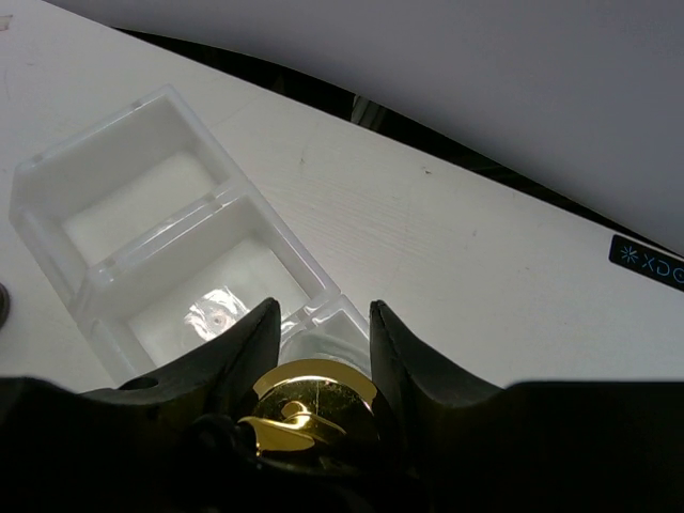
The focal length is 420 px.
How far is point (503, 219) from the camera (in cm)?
43.8
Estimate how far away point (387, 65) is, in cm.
42.4
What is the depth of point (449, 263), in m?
0.418
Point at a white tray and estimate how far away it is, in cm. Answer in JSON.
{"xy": [155, 239], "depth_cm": 32.0}
